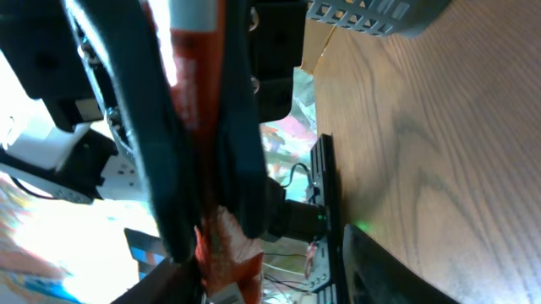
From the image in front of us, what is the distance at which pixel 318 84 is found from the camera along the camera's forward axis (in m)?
0.771

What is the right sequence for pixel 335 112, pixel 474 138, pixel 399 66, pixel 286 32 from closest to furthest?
pixel 286 32 → pixel 474 138 → pixel 399 66 → pixel 335 112

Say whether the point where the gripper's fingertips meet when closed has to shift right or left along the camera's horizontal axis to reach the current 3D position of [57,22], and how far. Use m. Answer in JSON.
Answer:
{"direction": "left", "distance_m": 0.063}

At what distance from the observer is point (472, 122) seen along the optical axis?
0.257m

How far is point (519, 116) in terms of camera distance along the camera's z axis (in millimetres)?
218

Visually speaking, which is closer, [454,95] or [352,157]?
[454,95]

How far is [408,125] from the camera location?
345 mm

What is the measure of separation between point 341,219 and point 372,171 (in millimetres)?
97

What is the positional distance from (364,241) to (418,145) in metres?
0.283

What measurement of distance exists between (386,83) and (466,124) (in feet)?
0.587

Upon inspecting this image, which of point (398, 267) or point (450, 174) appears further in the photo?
point (450, 174)

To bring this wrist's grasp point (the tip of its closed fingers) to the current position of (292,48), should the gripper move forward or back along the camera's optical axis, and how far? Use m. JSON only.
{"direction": "forward", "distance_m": 0.022}

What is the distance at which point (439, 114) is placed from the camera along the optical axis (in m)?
0.300

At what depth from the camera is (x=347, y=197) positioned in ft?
1.446

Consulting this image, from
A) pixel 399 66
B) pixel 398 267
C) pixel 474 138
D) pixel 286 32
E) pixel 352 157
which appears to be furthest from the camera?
pixel 352 157

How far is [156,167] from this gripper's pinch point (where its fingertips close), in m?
0.060

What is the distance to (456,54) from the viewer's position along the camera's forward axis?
0.301 meters

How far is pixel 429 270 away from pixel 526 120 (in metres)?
0.152

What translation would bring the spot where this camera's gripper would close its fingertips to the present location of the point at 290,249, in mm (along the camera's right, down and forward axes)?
(38, 132, 369)

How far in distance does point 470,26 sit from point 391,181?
7.53 inches

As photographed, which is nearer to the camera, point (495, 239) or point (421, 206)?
point (495, 239)

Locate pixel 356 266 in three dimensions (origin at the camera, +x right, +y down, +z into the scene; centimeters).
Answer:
(2.6, 3.4, 7.9)

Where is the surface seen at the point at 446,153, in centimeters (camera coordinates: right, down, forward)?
(18.2, 0.2, 27.7)

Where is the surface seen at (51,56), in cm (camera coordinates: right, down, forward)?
(-7.0, -3.1, 8.8)

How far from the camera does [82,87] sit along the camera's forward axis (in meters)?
0.098

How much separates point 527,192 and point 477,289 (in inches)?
3.28

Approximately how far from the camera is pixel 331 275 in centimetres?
38.8
